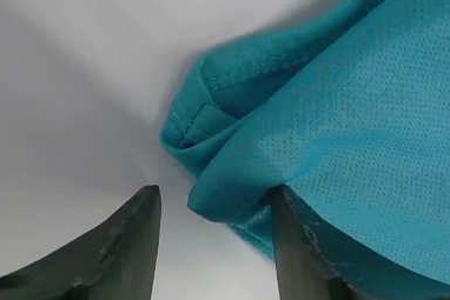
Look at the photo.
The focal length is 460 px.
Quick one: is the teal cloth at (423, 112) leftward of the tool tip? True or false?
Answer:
False
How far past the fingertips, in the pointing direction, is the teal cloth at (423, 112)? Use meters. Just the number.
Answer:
0.014
